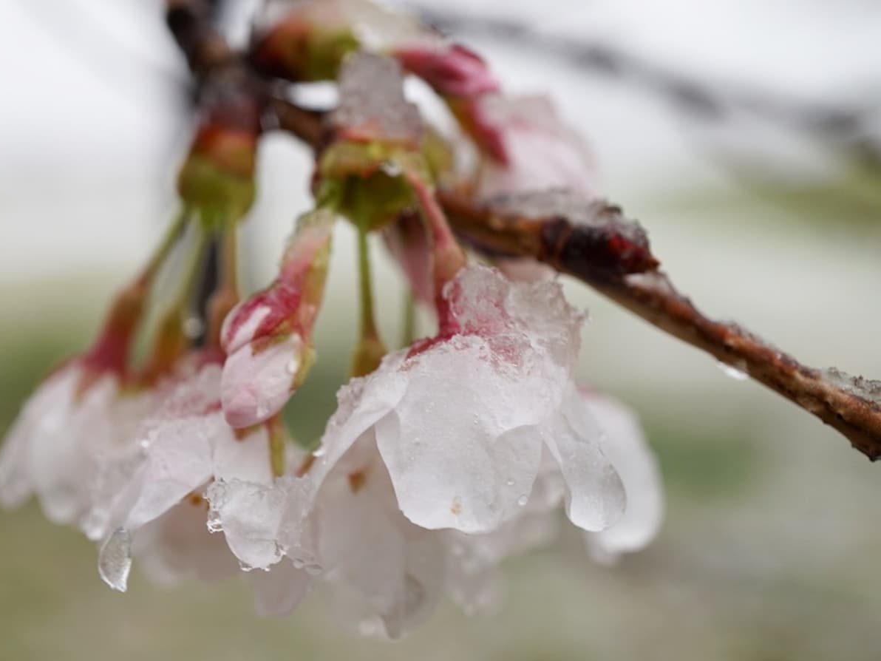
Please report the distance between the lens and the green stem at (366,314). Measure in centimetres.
7.9 cm, roughly.
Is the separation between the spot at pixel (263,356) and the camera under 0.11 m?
yes
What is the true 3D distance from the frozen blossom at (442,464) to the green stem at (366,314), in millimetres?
About 19 mm.
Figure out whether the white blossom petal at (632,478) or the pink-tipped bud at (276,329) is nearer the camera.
Pretty sure it's the pink-tipped bud.
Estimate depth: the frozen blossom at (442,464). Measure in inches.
Its depth is about 2.5 in.
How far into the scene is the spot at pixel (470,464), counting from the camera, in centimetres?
6.2 cm.
